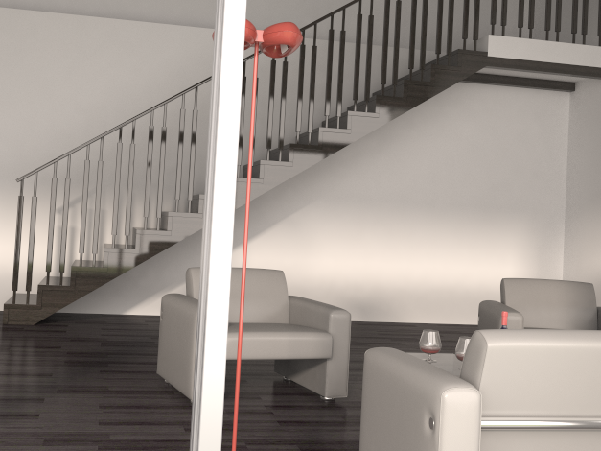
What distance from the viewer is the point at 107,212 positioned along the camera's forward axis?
8.59 m

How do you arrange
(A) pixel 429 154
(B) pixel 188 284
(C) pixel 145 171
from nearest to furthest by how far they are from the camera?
(B) pixel 188 284, (C) pixel 145 171, (A) pixel 429 154

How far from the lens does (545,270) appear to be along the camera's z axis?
9.70m

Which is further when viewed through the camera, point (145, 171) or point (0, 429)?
point (145, 171)

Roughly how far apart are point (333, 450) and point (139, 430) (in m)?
0.93

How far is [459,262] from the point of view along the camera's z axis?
9.46m

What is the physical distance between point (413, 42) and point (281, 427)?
16.4ft

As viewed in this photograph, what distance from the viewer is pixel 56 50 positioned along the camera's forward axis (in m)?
8.45

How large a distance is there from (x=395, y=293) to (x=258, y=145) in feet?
7.19

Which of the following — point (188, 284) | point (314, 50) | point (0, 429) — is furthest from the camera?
point (314, 50)

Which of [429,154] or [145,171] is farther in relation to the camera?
[429,154]

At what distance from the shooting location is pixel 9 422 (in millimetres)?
4095

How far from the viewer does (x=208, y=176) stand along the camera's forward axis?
2166mm

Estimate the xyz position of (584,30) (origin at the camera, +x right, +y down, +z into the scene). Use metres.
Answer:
(2.92, -2.00, 8.67)

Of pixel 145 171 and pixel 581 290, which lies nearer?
pixel 581 290

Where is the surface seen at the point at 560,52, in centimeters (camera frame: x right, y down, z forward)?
(264, -176, 860)

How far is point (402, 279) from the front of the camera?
9314 mm

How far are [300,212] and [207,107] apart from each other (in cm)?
148

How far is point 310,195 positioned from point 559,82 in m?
3.16

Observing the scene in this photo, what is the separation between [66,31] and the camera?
8469mm

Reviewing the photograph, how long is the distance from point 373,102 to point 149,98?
2.31 metres

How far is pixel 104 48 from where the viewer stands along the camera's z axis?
28.1ft

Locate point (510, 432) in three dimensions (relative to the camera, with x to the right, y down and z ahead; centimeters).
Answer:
(70, 69, 289)
